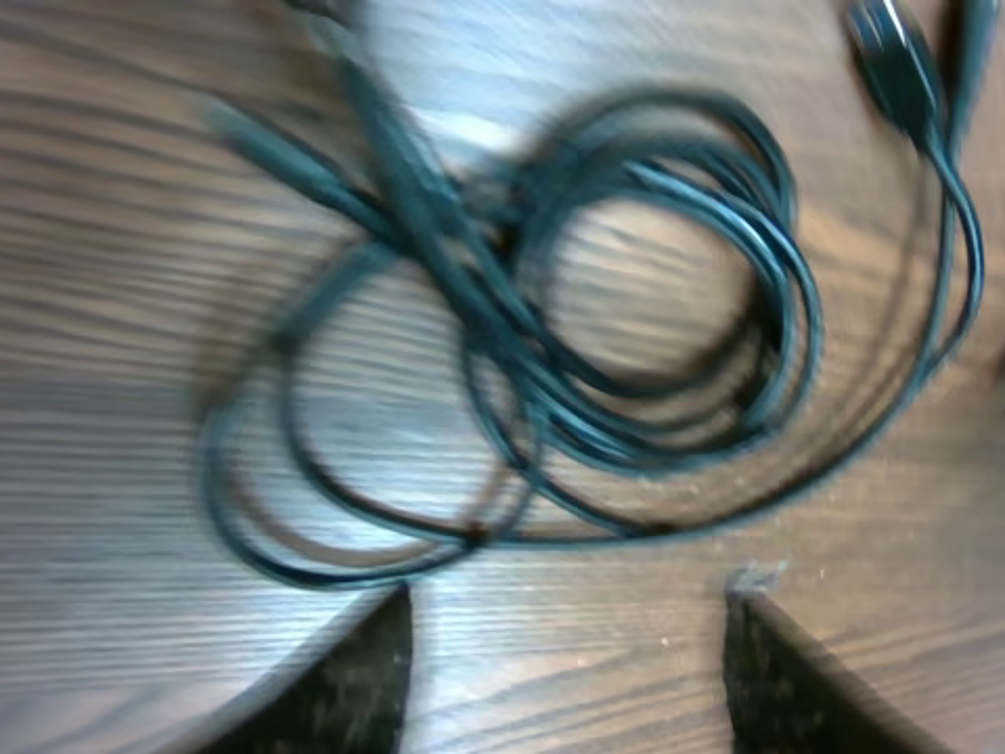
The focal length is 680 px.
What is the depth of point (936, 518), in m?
0.279
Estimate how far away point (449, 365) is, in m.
0.182
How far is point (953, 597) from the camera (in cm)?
30.5
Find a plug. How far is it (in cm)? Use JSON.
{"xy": [897, 63], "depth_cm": 18.8}
